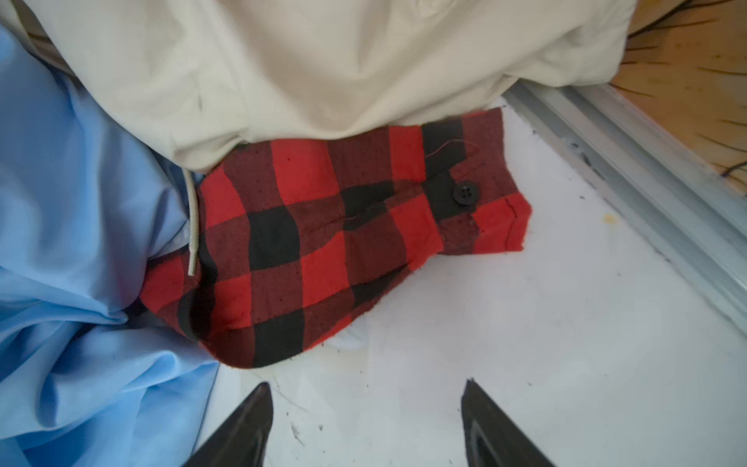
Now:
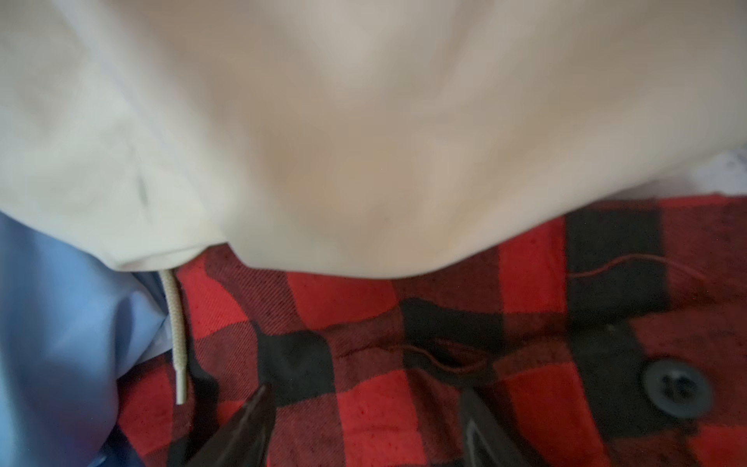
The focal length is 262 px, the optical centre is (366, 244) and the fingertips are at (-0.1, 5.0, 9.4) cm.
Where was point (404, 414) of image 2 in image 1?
[340, 259]
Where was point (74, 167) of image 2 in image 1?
[162, 93]
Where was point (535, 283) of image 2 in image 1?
[409, 163]
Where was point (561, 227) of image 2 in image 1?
[420, 133]
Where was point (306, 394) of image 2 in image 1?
[280, 262]
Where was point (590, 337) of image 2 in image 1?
[432, 180]
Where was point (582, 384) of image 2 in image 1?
[428, 201]
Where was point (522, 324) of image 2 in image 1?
[402, 185]
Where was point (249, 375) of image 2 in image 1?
[242, 256]
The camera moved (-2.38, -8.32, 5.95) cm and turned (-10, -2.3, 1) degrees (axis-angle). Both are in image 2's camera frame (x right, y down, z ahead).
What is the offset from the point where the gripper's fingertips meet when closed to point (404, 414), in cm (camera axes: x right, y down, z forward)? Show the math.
Same point in image 1: (340, 259)
Lens distortion: small
Corrected for the turn = (340, 259) rotated by (10, 2.3, -1) degrees = (350, 213)
Disparity in y = 213 − 414 = -201 px
Pixels from centre = 213 − 244 = -31 px
Depth = (focal length × move down − pixels from centre × move ahead) ÷ disparity = (262 × (-8.32) − (-31) × 5.95) ÷ (-201) = (-2179.84 − (-184.45)) ÷ (-201) = -1995.39 ÷ (-201) = 9.9 cm
Right of the camera ≈ 1.4 cm
Down from the camera ≈ 6.0 cm
From the fingertips = (right, down, depth) − fingertips = (1.4, 6.0, 9.9) − (-0.1, 5.0, 9.4) = (1.5, 1.0, 0.5) cm
If I closed now, would that point be between the fingertips? maybe
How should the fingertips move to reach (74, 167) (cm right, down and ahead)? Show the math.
Same point in image 1: (162, 93)
Lens distortion: small, but non-square pixels can throw off triangulation
Depth ≈ 8.4 cm
Right of the camera ≈ -9.4 cm
Down from the camera ≈ -2.3 cm
From the fingertips = (right, down, depth) − fingertips = (-9.4, -2.3, 8.4) − (-0.1, 5.0, 9.4) = (-9.3, -7.3, -1.0) cm
If I closed now, would that point be between the fingertips? no
